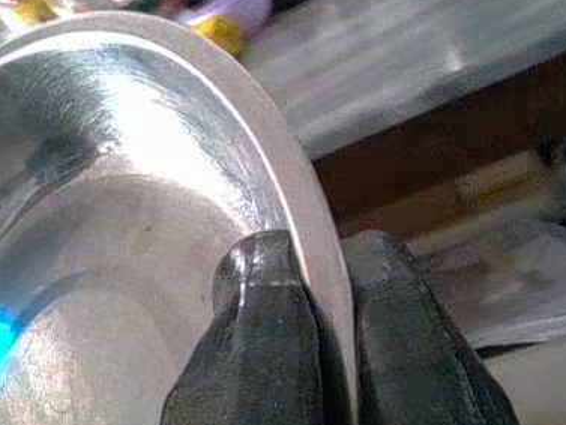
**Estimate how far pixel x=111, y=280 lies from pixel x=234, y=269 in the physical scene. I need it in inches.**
Roughly 3.0 in

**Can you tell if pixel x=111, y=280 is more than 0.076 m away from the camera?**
Yep

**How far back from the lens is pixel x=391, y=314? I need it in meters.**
Roughly 0.071 m

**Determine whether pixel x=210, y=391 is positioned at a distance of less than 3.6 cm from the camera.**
Nope

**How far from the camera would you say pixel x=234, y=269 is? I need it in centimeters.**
Roughly 8.3 cm

